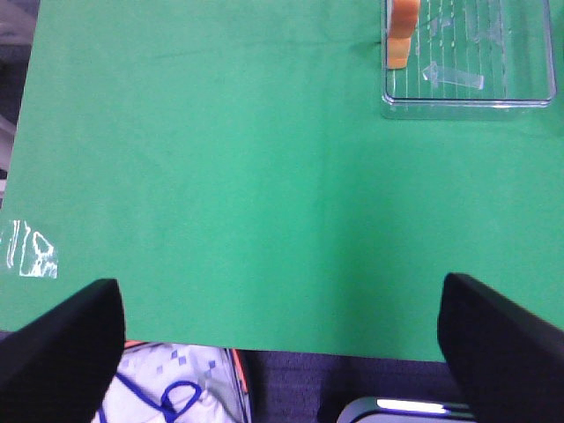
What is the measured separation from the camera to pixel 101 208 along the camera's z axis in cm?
39.8

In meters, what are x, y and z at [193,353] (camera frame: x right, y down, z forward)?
(-0.102, 0.190, 0.513)

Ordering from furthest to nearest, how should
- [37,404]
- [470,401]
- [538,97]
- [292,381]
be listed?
1. [292,381]
2. [538,97]
3. [470,401]
4. [37,404]

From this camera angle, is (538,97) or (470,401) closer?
(470,401)

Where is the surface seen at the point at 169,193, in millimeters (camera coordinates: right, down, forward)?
(-101, 1, 397)

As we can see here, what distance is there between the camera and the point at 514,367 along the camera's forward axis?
86 mm

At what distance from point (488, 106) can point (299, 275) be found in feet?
0.685

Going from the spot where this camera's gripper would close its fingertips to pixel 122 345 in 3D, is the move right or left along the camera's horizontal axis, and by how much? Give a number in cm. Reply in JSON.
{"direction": "left", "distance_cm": 4.3}

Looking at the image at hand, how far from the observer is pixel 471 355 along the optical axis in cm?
10.3

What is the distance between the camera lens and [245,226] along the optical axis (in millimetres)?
386

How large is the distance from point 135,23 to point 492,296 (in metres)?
0.431

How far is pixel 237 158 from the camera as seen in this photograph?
15.74 inches

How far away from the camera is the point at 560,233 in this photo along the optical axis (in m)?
0.366

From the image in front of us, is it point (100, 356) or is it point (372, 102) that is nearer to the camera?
point (100, 356)

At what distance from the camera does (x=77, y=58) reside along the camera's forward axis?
431 mm

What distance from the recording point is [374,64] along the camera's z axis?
0.409m

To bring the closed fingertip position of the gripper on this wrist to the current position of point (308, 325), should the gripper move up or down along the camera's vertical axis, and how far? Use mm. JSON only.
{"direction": "down", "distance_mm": 80}

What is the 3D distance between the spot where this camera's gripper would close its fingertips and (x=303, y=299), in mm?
256

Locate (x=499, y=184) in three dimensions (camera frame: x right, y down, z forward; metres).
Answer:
(0.189, -0.007, 0.378)

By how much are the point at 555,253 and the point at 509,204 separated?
0.053 metres

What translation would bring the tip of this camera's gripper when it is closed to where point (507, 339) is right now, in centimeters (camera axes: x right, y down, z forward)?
(4.6, -0.2, -3.2)

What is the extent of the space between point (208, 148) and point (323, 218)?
12.5cm

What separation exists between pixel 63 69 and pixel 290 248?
0.284m

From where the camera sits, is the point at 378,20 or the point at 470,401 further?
the point at 378,20

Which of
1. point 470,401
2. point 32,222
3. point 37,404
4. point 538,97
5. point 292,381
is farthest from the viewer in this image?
point 292,381

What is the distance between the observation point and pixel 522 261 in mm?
364

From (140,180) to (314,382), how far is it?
1.645 ft
